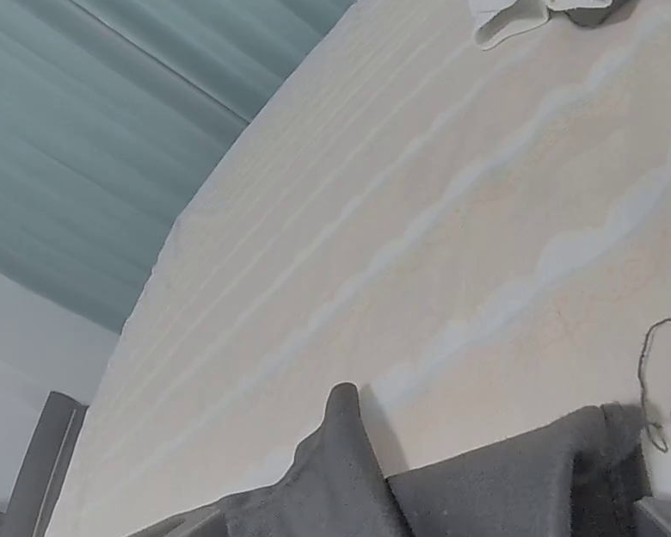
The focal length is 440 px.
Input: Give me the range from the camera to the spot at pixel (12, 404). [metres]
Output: I'd estimate 2.022 metres.
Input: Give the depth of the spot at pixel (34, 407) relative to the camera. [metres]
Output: That's 2.081 metres.
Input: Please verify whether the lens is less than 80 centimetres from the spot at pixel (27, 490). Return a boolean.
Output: false
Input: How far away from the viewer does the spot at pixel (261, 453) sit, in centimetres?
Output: Close to 23.6 centimetres.
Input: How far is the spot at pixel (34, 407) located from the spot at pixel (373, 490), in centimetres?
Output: About 258.5 centimetres apart.
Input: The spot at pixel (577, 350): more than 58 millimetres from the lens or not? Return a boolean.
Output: true
